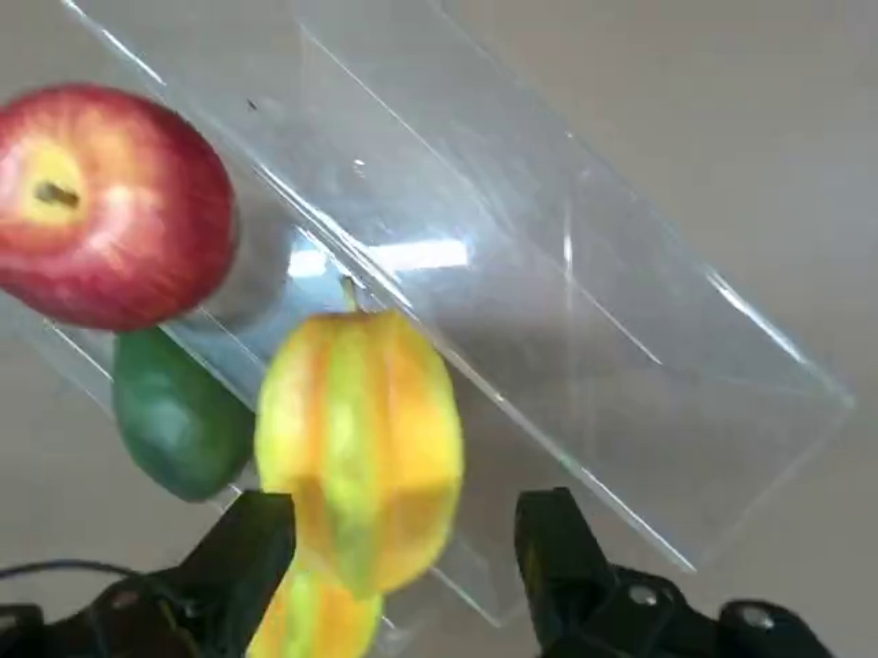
In real life, the star fruit is about 100 mm long.
The star fruit is roughly 71 mm across.
The range from the camera to the star fruit is 168 mm.
